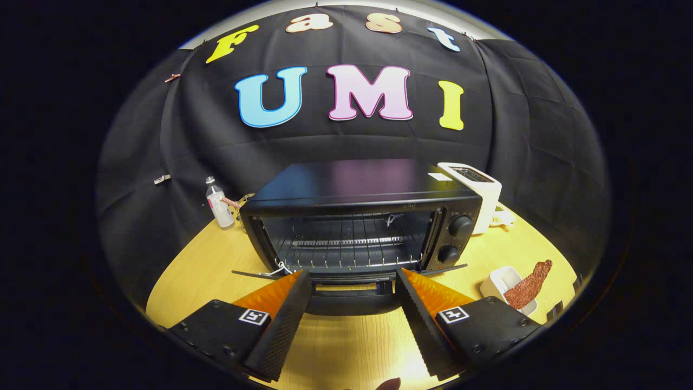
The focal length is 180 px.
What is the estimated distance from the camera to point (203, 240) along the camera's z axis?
1.334 ft

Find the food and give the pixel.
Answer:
(528, 285)

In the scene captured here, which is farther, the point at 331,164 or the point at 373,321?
the point at 331,164

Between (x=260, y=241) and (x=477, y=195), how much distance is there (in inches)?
12.58

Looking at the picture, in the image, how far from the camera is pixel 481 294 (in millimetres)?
217

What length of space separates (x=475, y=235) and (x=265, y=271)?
0.517m

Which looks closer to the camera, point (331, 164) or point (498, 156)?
point (331, 164)

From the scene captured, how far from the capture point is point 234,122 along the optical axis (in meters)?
0.570

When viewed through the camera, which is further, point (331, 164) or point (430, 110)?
point (430, 110)

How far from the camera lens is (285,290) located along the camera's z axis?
0.345 ft

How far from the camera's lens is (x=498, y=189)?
1.033ft

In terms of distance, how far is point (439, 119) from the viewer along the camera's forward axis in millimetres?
663

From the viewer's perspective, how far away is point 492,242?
34.4cm

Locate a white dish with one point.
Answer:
[500,281]

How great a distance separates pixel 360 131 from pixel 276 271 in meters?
0.637

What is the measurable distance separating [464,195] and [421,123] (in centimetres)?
62.1

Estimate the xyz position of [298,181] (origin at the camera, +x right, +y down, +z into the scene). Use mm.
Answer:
(-85, -37, 268)

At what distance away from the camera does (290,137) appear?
2.124ft

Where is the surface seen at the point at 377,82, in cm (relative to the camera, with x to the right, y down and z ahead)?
(10.6, -56.5, 56.5)
